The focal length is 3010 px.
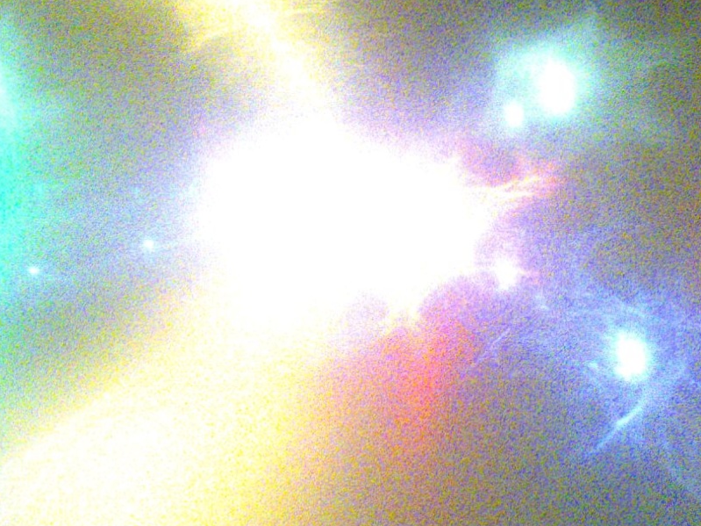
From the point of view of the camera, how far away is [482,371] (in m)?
36.5

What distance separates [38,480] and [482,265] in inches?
843

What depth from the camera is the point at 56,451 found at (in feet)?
55.5

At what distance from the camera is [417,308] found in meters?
36.5

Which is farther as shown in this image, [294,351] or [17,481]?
[294,351]

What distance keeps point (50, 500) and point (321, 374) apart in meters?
22.5

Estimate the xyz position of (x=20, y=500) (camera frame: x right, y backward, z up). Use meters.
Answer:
(-1.62, -14.79, -1.16)

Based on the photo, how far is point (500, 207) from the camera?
36.5 m

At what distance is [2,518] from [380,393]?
23.0 m

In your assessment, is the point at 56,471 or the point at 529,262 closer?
the point at 56,471

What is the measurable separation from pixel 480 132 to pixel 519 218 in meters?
1.15

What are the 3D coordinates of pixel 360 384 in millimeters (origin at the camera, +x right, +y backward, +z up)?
(116, -36411, -1456)

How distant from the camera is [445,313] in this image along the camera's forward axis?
36447mm

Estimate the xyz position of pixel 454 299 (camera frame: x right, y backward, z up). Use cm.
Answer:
(125, -3654, -44)

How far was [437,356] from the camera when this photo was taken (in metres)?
36.5

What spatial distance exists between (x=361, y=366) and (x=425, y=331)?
2.93ft

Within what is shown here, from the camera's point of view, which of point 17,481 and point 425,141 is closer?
point 17,481

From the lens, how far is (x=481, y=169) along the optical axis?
3650cm

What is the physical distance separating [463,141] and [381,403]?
3307 millimetres

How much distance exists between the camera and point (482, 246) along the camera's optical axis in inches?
1432

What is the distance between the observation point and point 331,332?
3653 centimetres
